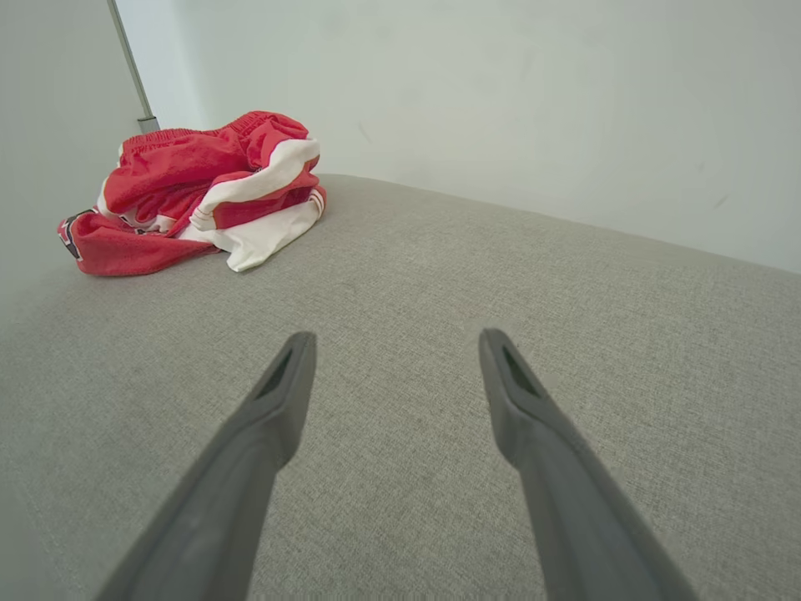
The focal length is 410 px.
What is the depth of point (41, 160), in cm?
84.8
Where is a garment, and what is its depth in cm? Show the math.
Position in the image: (215, 190)
Opposite edges: (58, 228), (316, 177)
Size in pixels = √((316 − 58)² + (228 − 177)²) = 263 px
Real size ≈ 23.1 cm
Depth = focal length × real size / size in pixels = 410 × 23.1 / 263 = 36.0 cm
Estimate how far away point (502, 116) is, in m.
0.60
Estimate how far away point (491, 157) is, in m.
0.64
